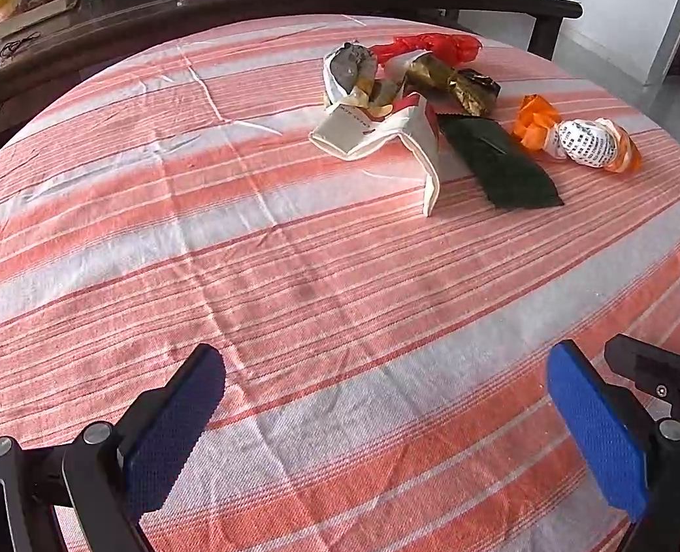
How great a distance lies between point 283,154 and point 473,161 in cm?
11.5

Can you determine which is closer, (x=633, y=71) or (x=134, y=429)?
(x=134, y=429)

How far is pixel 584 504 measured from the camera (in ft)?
0.365

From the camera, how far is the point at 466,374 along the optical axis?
0.148m

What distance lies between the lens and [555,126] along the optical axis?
231mm

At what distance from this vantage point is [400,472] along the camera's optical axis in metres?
0.125

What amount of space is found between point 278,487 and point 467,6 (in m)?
0.674

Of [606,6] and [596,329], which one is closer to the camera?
[596,329]

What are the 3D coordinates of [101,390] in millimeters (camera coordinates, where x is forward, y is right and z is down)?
(136, -96, 47)

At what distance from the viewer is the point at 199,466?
0.122m

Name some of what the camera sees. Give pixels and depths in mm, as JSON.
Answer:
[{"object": "orange-and-white plastic bag", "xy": [584, 139], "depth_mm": 212}, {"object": "round striped table", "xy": [283, 299], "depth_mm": 168}, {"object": "gold wrapper", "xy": [453, 81], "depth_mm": 266}, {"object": "grey pouch", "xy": [349, 64], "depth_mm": 240}, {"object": "dark green packet", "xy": [499, 172], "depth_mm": 212}, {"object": "red plastic bag", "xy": [434, 46], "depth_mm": 293}]

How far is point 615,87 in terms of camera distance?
61.26 inches

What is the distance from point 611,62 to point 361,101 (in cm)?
258.8

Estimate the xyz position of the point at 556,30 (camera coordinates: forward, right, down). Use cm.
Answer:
(65.0, 45.9, -52.7)

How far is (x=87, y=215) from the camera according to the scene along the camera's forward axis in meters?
0.193

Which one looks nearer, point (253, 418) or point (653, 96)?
point (253, 418)

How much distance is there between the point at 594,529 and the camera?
0.342 feet

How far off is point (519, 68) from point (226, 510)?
1.474 feet
